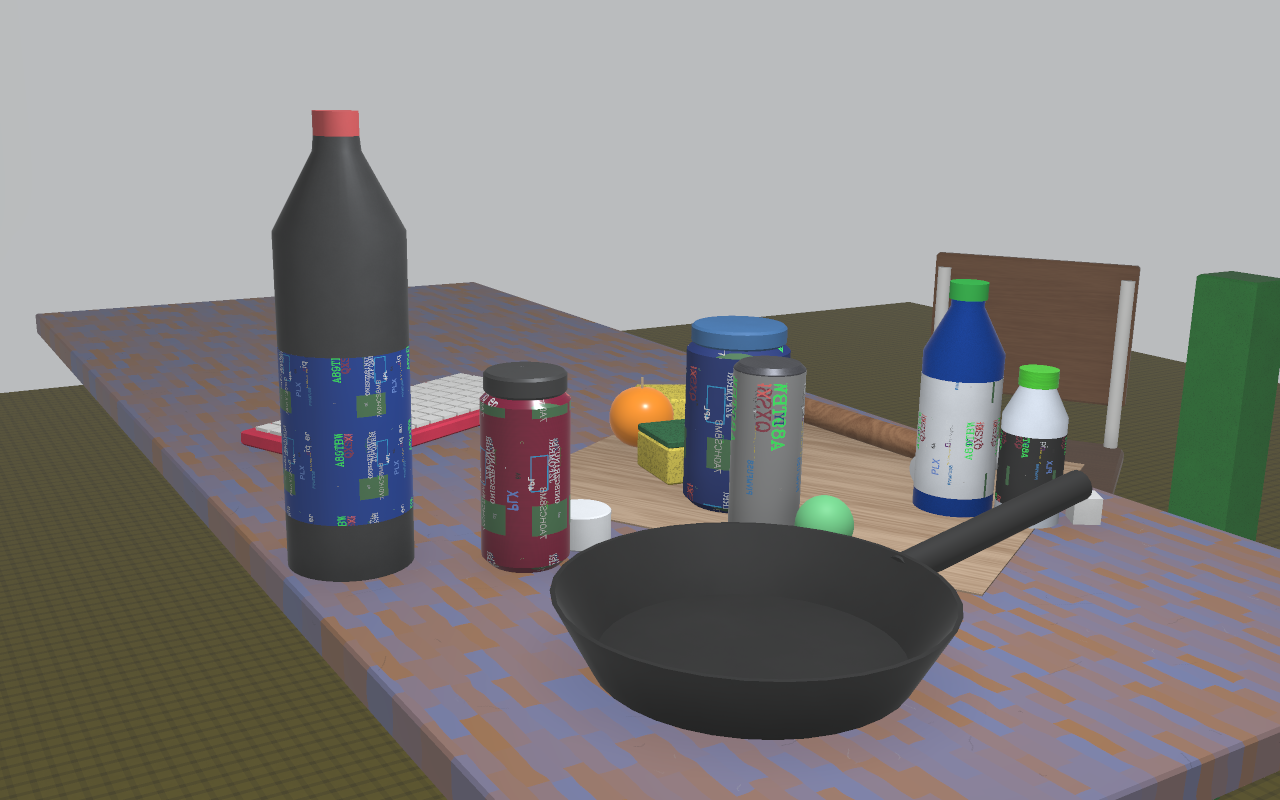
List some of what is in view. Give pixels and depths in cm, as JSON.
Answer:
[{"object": "bottle", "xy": [343, 364], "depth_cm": 85.3}, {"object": "can", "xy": [766, 440], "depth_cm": 94.4}]

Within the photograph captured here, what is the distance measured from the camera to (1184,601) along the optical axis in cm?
88.3

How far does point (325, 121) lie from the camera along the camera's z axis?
2.767ft

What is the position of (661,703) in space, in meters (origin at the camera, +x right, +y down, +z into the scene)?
(0.011, 0.160, 0.691)

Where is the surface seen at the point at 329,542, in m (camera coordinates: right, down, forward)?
(-0.209, 0.096, 0.882)

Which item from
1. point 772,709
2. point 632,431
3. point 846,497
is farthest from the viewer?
point 632,431

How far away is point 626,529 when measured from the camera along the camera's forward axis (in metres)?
1.001

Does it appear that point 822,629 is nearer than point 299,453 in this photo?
Yes

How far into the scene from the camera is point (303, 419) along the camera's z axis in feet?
2.840

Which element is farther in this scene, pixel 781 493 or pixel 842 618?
pixel 781 493

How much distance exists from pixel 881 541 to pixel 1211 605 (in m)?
0.229

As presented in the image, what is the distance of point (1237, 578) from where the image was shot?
3.037 ft

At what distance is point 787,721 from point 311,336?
0.395 meters

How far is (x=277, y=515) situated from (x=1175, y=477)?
1.668 m

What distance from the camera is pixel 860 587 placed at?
844 millimetres

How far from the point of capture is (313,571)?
89.1cm

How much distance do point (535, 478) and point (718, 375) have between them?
0.191 meters

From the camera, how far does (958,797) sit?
2.089 ft
